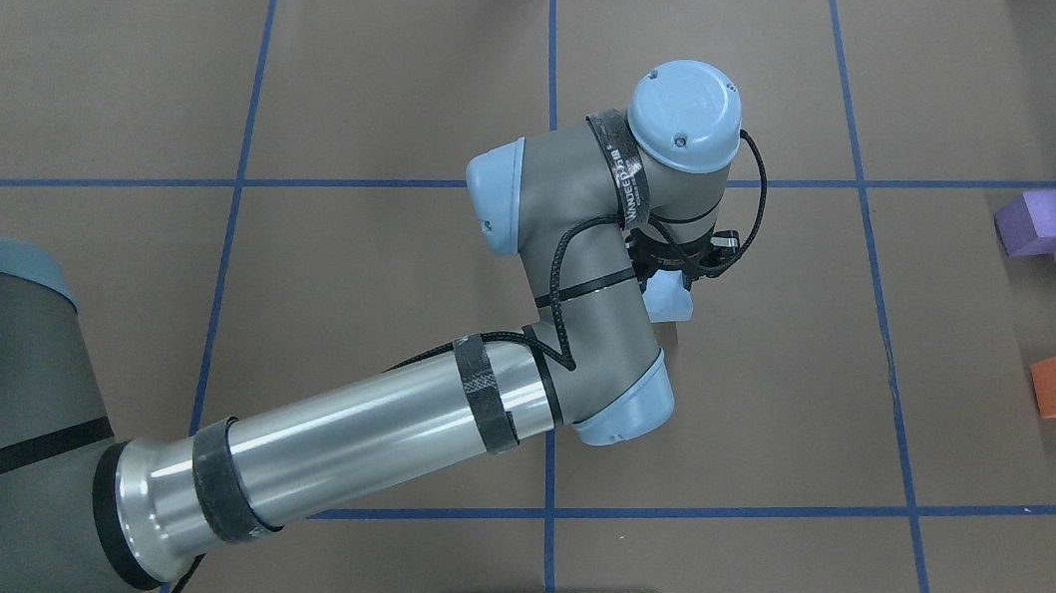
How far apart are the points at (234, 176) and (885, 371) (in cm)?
84.0
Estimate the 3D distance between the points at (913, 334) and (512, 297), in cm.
48.2
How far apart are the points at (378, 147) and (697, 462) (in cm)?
56.2
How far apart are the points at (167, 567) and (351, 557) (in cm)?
32.9
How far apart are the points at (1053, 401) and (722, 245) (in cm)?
44.2
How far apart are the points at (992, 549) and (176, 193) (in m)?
1.049
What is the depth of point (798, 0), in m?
1.010
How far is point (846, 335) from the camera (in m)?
0.830
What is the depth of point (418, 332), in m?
0.826
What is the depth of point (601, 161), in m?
0.472
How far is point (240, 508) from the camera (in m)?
0.430
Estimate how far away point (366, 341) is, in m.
0.823
